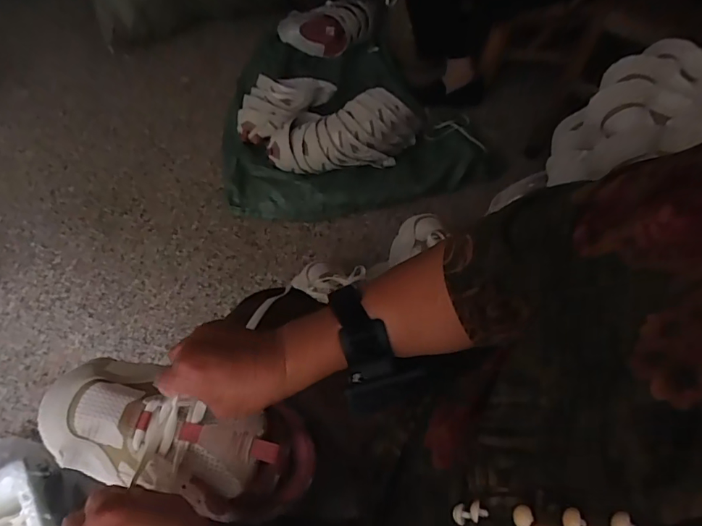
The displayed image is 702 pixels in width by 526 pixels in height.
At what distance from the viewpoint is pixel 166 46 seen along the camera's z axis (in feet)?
4.864

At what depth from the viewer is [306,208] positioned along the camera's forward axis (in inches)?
43.95

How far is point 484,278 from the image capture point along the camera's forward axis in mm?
332

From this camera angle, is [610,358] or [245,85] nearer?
[610,358]

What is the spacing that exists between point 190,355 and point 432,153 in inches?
41.00

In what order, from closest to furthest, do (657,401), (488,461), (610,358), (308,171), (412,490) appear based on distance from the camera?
(657,401) → (610,358) → (488,461) → (412,490) → (308,171)

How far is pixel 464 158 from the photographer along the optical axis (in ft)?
4.285

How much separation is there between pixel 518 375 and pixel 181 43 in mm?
1512

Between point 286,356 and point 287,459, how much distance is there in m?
0.118

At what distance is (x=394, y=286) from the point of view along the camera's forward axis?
0.355 m

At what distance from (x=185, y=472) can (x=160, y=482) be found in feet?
0.069

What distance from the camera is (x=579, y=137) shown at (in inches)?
25.61

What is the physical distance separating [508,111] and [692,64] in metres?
0.684

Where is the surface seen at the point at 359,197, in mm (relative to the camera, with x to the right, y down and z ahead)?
(20, -166, 1178)

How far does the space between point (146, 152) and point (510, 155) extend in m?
1.009

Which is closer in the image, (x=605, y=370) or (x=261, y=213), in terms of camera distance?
(x=605, y=370)

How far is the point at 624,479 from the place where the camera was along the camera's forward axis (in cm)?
20.5

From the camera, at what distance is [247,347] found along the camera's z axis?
363 millimetres

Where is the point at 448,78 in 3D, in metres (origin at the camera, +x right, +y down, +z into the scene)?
(0.279, -0.532, 1.361)

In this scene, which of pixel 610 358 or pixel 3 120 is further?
pixel 3 120

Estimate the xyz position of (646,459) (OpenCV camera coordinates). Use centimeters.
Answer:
(12.3, 8.2, 20.2)

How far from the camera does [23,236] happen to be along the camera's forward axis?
1041 mm

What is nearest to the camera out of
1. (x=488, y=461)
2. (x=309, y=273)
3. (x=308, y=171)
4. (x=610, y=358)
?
(x=610, y=358)
